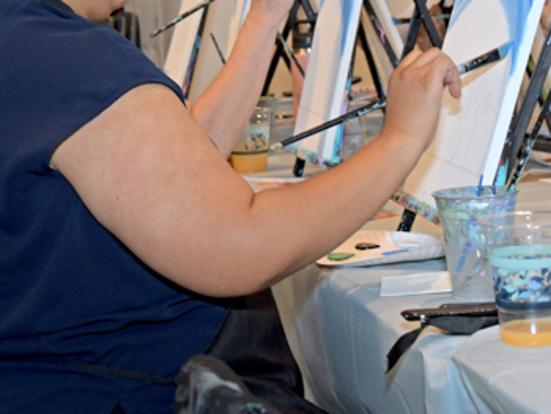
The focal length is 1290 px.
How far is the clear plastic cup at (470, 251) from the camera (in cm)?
150.2
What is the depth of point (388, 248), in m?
1.80
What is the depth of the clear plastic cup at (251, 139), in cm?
282.6
